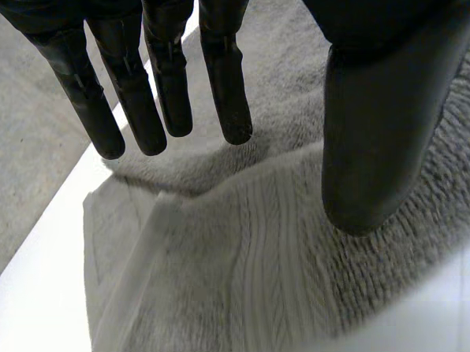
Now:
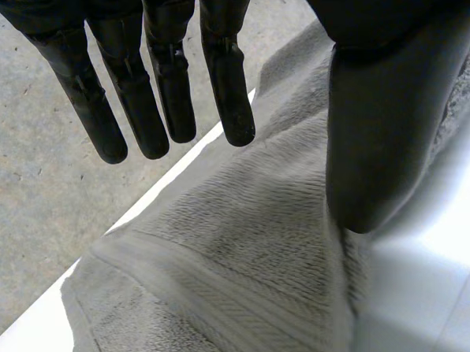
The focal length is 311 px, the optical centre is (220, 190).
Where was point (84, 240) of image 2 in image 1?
out of view
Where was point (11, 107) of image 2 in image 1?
out of view
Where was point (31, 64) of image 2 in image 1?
out of view
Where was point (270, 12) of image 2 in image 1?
out of view
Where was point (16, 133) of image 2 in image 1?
out of view
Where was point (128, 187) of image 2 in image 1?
[23, 204]
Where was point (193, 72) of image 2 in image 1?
hidden
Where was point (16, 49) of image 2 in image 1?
out of view
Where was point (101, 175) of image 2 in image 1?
out of view
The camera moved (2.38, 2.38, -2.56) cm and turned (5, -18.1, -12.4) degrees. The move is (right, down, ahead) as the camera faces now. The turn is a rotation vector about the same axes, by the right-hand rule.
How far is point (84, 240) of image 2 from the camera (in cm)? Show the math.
Match in image 1: out of view, so can't triangulate
Depth ≈ 54.7 cm
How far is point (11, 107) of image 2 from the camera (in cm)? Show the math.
Match in image 1: out of view, so can't triangulate
Depth ≈ 49.6 cm
